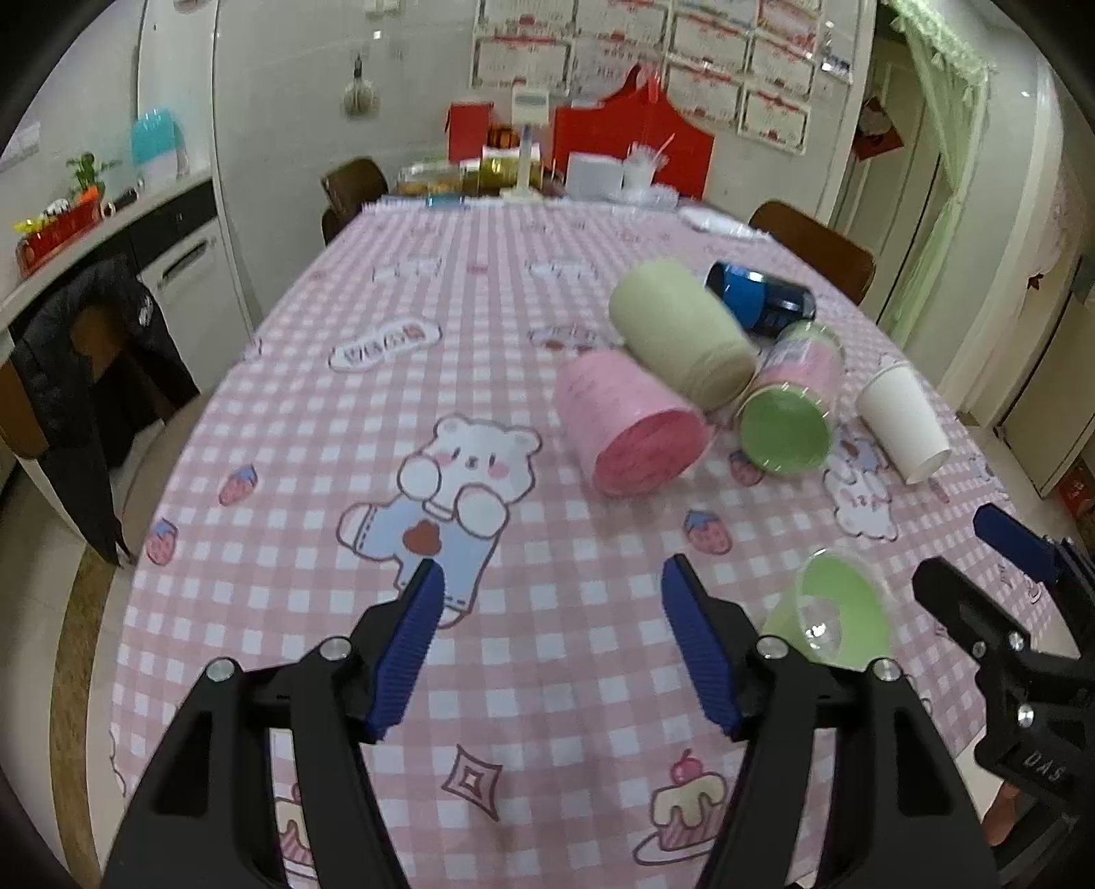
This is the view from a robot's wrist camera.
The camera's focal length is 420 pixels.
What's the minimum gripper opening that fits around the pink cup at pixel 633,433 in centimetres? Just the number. 5.9
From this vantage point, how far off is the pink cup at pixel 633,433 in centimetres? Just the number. 19.8
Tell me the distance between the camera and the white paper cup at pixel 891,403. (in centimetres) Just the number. 26.4
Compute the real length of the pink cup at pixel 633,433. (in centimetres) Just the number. 8.4
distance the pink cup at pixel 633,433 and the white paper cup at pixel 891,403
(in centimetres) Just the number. 25.5
